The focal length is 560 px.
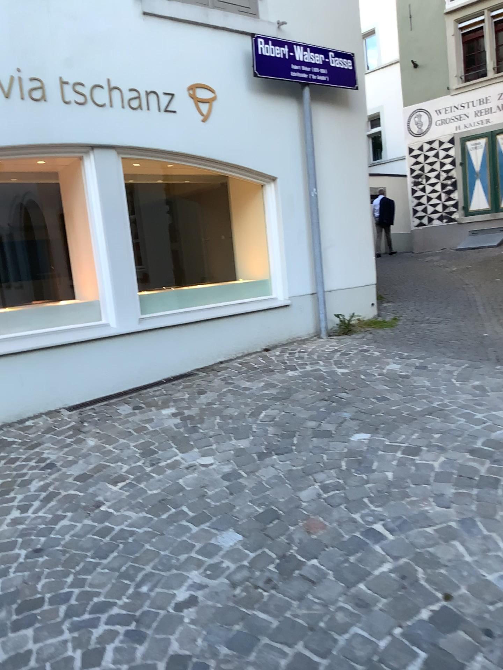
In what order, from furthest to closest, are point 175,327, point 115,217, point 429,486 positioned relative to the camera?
point 175,327, point 115,217, point 429,486

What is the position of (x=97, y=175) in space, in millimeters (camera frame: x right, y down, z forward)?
(-1144, -1137, 4164)

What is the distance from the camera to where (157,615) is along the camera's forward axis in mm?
1869

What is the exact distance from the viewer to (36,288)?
4.67 m

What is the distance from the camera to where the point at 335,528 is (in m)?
2.23

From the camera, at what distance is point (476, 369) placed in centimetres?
402

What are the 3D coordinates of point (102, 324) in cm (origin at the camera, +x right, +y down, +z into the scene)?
(-113, -2, 424)

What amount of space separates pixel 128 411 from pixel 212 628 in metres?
2.23

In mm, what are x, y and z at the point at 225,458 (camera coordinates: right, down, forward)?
(-134, 697, 2980)

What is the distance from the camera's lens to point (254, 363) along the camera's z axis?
184 inches

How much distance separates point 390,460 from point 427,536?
61cm

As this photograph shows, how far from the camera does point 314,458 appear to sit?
284 cm

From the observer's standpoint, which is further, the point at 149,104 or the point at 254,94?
the point at 254,94

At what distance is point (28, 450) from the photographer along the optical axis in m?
3.34

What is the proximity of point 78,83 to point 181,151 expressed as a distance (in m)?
0.90

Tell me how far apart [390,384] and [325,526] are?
68.1 inches

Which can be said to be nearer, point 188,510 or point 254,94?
point 188,510

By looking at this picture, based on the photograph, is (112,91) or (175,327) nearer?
(112,91)

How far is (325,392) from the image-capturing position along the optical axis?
12.5ft

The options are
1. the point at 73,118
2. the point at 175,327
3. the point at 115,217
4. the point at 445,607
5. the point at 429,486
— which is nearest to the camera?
the point at 445,607

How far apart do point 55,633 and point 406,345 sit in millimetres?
3606

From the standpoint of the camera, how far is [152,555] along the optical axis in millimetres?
2207

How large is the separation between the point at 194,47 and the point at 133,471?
346 centimetres
